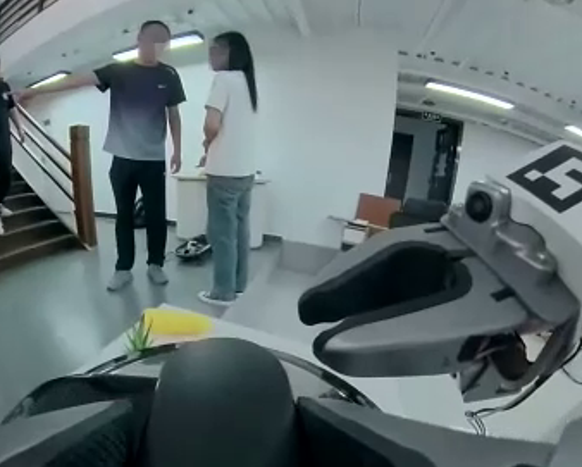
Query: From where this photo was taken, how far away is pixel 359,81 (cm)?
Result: 279.7
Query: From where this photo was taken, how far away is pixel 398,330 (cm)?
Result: 12.1
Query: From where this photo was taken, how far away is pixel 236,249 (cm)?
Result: 156.9
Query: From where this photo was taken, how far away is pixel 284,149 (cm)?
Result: 302.7
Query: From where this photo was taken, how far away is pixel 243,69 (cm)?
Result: 131.4
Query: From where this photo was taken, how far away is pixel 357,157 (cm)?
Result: 296.1
